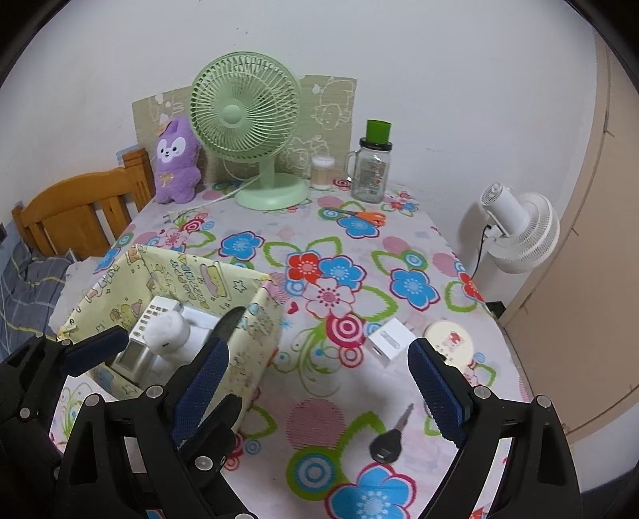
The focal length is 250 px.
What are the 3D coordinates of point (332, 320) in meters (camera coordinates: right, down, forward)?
(0.018, 0.058, 0.299)

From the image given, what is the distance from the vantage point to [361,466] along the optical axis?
17.4 centimetres

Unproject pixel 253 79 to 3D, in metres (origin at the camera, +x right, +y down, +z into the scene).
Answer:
(-0.098, -0.294, 0.278)

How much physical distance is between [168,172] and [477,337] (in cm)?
68.3

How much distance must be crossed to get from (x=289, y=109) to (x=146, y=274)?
1.060ft

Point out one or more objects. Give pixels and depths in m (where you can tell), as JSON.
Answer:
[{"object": "black key", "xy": [389, 441], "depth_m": 0.190}, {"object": "round cream case", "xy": [449, 339], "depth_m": 0.270}, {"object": "yellow cartoon-print box", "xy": [255, 339], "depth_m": 0.195}, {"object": "wooden chair", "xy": [80, 208]}, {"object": "white charger cube", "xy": [389, 341], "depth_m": 0.253}, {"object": "green desk fan", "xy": [250, 132], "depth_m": 0.347}]

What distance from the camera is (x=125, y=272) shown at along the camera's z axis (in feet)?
0.754

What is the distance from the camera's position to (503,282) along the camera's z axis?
101.6 cm

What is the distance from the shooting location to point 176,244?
15.67 inches

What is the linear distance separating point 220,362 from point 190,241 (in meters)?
0.371

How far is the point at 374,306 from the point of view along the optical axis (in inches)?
12.52

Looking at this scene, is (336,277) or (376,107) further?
(376,107)

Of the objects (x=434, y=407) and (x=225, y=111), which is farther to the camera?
(x=225, y=111)

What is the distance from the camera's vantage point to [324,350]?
26.9 centimetres

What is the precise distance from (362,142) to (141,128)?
1.921 feet

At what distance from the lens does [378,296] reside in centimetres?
33.1

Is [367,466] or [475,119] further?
[475,119]

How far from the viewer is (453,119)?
50.9 centimetres
